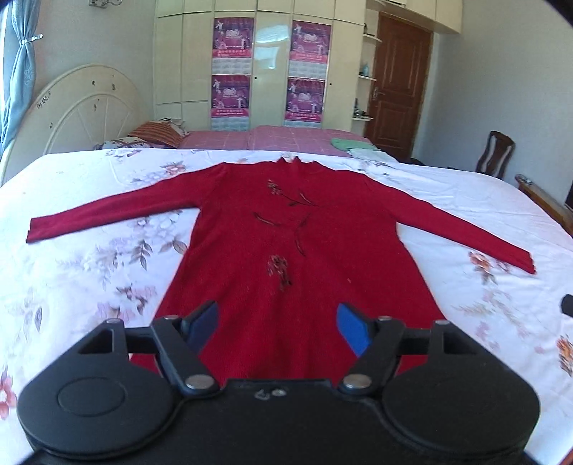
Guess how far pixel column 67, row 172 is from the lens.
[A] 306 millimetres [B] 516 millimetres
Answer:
B
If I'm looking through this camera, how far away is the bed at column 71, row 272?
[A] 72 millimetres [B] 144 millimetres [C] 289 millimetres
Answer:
C
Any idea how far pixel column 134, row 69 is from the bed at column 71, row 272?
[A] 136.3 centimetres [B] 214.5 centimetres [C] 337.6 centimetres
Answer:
B
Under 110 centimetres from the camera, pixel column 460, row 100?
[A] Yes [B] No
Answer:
B
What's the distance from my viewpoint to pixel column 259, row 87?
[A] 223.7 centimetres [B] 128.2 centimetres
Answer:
A
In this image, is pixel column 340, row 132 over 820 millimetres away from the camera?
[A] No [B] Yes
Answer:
B
